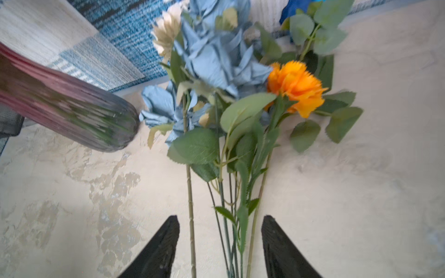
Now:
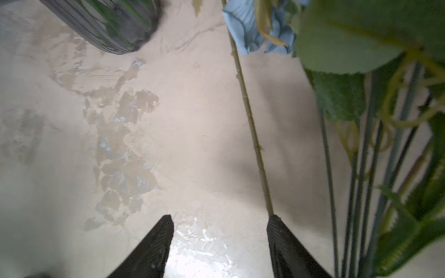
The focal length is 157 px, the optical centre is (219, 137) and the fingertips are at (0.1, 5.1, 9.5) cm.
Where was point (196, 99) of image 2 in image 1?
[162, 173]
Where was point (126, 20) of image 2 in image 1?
[116, 133]
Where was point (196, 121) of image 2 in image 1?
[163, 187]
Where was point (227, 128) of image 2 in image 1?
[181, 188]
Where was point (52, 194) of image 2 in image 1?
[62, 267]
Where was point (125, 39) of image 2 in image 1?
[117, 143]
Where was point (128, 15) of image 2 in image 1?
[118, 131]
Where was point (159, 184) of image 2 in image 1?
[142, 237]
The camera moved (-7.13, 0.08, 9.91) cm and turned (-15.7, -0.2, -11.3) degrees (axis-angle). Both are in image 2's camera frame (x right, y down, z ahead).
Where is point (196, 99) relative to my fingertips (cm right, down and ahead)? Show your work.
Same point in image 1: (162, 173)
Lens distortion: small
With the camera's turn undone = (162, 173) rotated by (15.7, 0.2, 11.3) degrees = (162, 118)
Disparity in x = 162 - 196 = -34 px
Pixels from centre = 162 - 219 = -57 px
Depth = (focal length * move right - pixels from centre * move ahead) / disparity = (157 * (-7.13) - (-57) * 9.91) / (-34) = (-1119.41 - (-564.87)) / (-34) = -554.54 / (-34) = 16.3 cm
Right of the camera: about -2.4 cm
Down from the camera: about -3.7 cm
Offset = (right, down, depth) - fingertips = (-2.4, -3.7, 16.3) - (0.1, 5.1, 9.5) = (-2.5, -8.8, 6.8) cm
Between the fingers? no
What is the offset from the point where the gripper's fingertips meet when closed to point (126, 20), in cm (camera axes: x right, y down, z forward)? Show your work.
Same point in image 1: (116, 133)
Lens distortion: small, but non-square pixels can throw off triangulation
Depth: about 17.1 cm
Right of the camera: about -10.2 cm
Down from the camera: about -12.0 cm
Offset = (right, down, depth) - fingertips = (-10.2, -12.0, 17.1) - (0.1, 5.1, 9.5) = (-10.3, -17.1, 7.6) cm
Between the fingers? no
